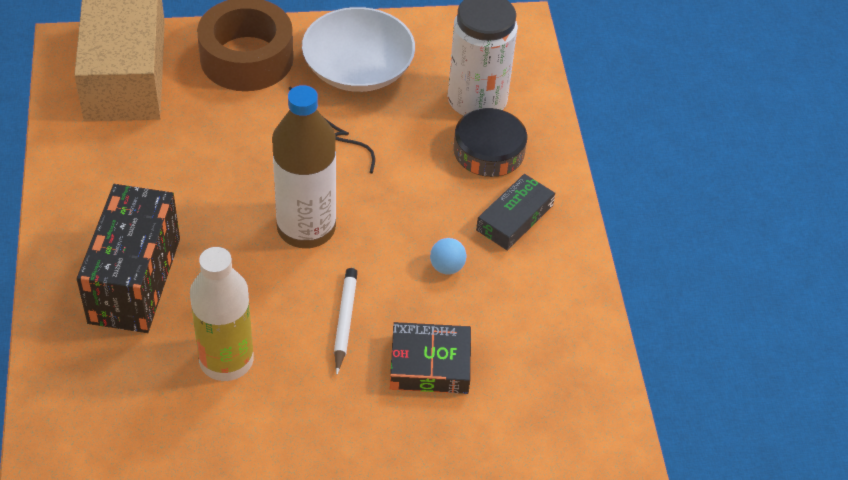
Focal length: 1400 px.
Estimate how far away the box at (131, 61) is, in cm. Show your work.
Physical span ~ 10.1 cm
Edges: (76, 61), (162, 61)
Apparent span = 162 - 76 = 86 px
Depth = focal length * physical span / apparent span = 1400 * 10.1 / 86 = 164.4 cm
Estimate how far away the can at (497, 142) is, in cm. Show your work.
Physical span ~ 8.4 cm
Edges: (454, 142), (526, 142)
Apparent span = 526 - 454 = 72 px
Depth = focal length * physical span / apparent span = 1400 * 8.4 / 72 = 163.3 cm
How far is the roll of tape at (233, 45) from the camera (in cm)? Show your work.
Physical span ~ 11.2 cm
Edges: (198, 45), (292, 45)
Apparent span = 292 - 198 = 94 px
Depth = focal length * physical span / apparent span = 1400 * 11.2 / 94 = 166.8 cm
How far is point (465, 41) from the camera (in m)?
1.60
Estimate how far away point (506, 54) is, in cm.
161.5
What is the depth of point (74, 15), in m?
3.12
